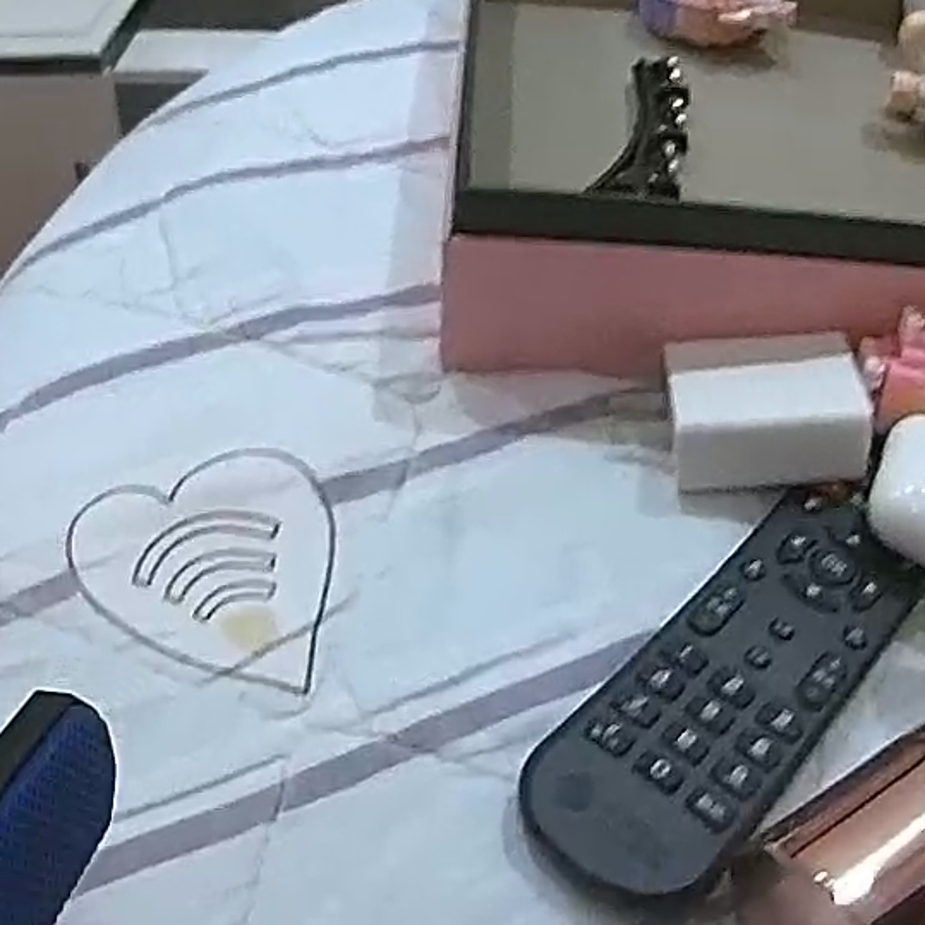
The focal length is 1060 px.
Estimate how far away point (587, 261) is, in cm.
26.3
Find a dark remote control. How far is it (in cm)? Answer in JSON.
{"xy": [665, 773], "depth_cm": 19.9}
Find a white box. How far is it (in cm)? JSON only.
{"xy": [759, 409], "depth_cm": 25.4}
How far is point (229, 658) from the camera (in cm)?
22.0
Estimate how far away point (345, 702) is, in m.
0.216
